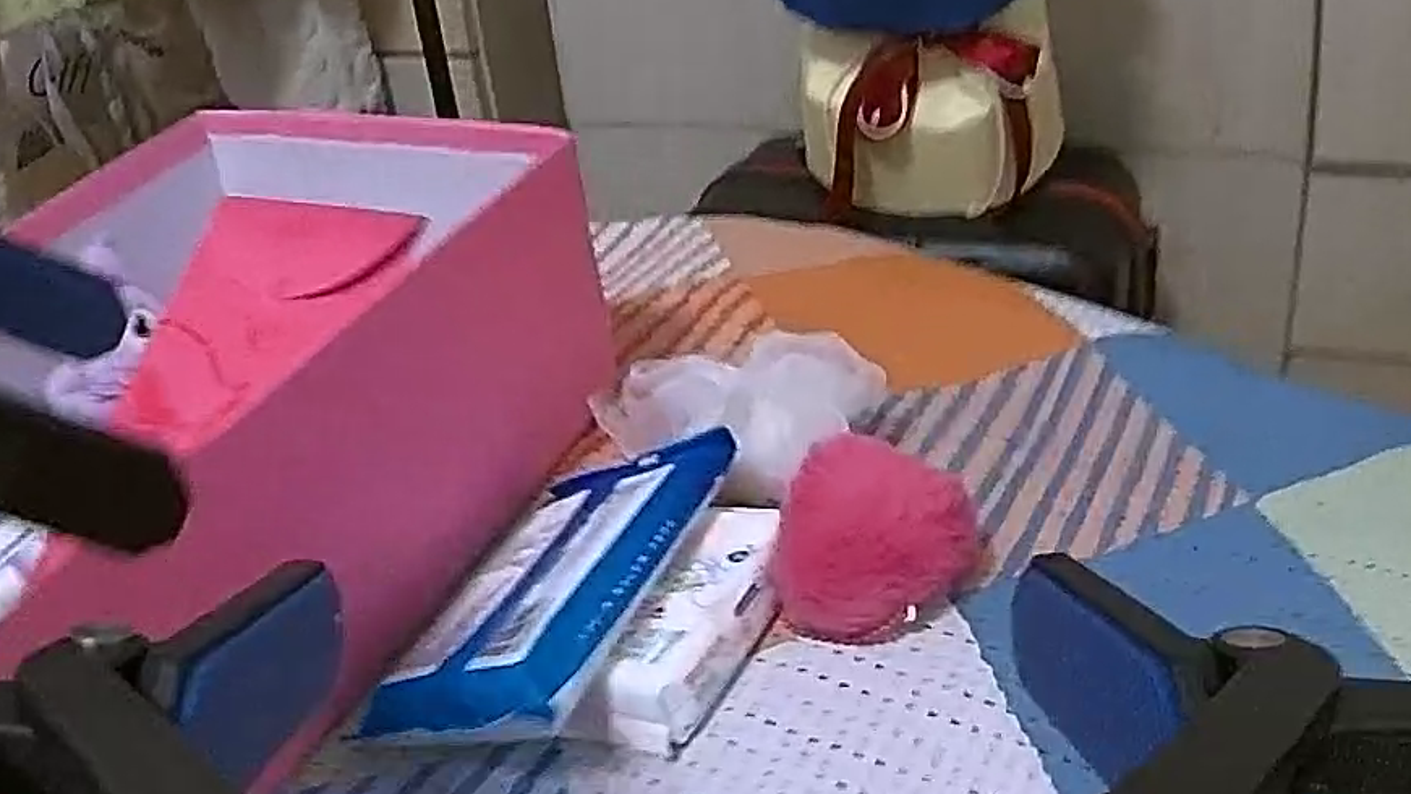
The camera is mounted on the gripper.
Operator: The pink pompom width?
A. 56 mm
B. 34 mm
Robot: A
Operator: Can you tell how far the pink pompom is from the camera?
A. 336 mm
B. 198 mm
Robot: A
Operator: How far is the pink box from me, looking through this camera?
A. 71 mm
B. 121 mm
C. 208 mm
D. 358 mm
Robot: D
